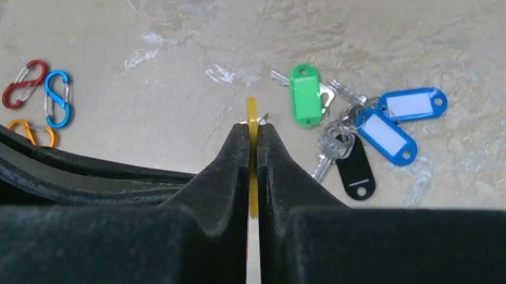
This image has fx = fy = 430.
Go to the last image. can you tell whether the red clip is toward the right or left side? left
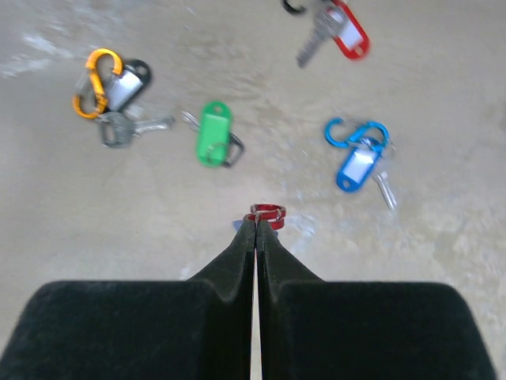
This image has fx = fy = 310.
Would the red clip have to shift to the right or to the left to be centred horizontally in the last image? left
